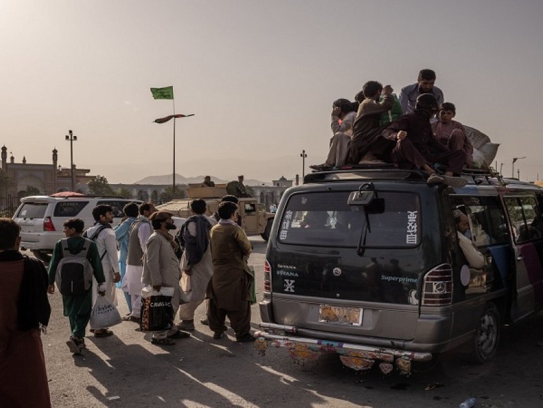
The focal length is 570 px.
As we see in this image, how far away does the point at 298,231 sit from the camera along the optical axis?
17.9 feet

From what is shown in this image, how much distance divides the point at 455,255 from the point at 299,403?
182cm

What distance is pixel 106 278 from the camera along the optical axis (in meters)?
7.21

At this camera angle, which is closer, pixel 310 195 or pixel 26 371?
pixel 26 371

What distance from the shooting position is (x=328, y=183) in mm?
5453

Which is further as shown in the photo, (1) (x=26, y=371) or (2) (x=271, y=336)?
(2) (x=271, y=336)

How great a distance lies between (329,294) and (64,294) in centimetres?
299

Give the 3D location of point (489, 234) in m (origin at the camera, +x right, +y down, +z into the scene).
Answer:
(2.23, 0.31, 5.77)

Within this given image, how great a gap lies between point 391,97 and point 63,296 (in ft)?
14.1

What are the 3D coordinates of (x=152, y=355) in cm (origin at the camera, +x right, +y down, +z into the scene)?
(-133, 168, 630)

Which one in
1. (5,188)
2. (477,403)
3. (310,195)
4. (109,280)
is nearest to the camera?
(477,403)

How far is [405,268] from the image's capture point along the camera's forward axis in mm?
4758

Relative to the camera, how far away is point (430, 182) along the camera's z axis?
487 cm

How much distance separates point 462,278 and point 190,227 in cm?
362

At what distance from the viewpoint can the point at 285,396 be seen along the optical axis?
4879 mm

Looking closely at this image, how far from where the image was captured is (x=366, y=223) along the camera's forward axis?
16.5 ft

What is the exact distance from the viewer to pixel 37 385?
3684 millimetres

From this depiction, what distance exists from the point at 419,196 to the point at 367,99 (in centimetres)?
173

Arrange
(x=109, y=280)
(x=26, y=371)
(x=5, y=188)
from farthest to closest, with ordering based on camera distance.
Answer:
(x=5, y=188) → (x=109, y=280) → (x=26, y=371)

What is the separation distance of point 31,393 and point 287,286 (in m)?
2.47

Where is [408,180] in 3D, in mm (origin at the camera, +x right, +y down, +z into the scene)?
(1226, -209, 5043)

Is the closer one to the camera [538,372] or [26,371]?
[26,371]

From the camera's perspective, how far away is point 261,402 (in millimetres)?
4730
